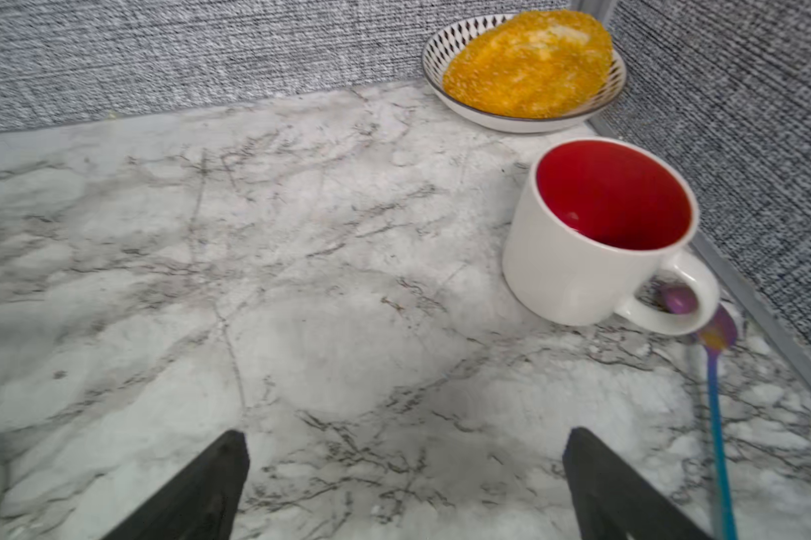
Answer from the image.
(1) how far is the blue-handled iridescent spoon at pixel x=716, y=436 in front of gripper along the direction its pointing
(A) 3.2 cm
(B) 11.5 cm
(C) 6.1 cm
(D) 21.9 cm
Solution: (C) 6.1 cm
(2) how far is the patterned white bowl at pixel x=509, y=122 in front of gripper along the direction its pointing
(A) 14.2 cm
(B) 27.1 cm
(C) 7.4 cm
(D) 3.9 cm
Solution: (B) 27.1 cm
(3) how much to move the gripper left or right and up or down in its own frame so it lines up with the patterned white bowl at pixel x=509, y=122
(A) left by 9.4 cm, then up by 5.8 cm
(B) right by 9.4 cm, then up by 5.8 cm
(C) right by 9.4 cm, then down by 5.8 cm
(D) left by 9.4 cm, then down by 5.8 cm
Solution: (B) right by 9.4 cm, then up by 5.8 cm
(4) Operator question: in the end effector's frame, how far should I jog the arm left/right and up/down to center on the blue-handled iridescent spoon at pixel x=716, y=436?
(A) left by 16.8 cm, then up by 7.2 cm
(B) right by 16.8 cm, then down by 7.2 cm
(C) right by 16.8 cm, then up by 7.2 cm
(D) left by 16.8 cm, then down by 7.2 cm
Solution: (B) right by 16.8 cm, then down by 7.2 cm
